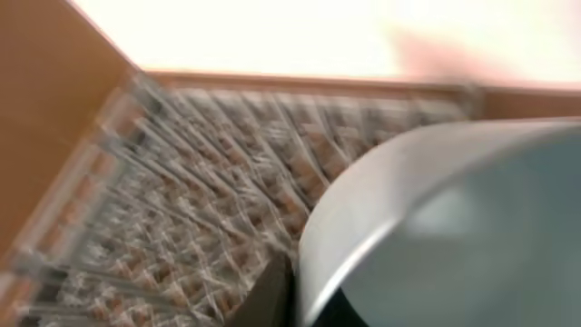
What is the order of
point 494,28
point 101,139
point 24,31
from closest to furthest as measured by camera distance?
point 494,28, point 101,139, point 24,31

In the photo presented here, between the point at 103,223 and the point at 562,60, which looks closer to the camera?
the point at 562,60

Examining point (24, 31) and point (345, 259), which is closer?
point (345, 259)

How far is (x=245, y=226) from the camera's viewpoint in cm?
37.4

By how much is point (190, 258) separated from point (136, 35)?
438 millimetres

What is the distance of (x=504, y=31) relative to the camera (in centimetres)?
32.7

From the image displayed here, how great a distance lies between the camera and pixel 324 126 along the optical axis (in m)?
0.41

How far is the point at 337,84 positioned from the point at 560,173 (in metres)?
0.36

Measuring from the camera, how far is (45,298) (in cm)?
38.5

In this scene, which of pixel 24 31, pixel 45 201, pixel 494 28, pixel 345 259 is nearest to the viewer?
pixel 345 259

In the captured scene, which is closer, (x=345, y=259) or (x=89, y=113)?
(x=345, y=259)

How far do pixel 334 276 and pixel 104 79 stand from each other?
720 mm

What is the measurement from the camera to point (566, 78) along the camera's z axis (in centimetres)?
35.0

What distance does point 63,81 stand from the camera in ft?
1.81

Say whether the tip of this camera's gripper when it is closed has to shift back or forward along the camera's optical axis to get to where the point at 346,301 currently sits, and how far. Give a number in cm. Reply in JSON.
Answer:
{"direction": "back", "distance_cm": 3.2}

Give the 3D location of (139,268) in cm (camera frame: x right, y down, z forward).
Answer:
(-20.7, 14.0, 39.4)

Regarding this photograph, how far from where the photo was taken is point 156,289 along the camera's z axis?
0.37 meters

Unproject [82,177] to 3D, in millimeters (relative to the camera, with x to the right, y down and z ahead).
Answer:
(-304, 19, 422)

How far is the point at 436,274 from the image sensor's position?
0.418 feet

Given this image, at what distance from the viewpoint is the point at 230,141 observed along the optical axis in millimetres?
435

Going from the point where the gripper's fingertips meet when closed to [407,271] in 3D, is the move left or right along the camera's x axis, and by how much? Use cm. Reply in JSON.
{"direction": "right", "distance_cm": 5.0}

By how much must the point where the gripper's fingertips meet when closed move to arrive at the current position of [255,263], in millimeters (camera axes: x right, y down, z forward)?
(-43, 83, 251)

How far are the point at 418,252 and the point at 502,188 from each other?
4.1cm

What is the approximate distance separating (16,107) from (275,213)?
1.618 feet

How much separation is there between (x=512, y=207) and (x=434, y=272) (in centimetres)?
4.1

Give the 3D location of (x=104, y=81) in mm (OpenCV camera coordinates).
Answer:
(-400, -176, 621)

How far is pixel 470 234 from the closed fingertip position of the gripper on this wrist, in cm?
8.1
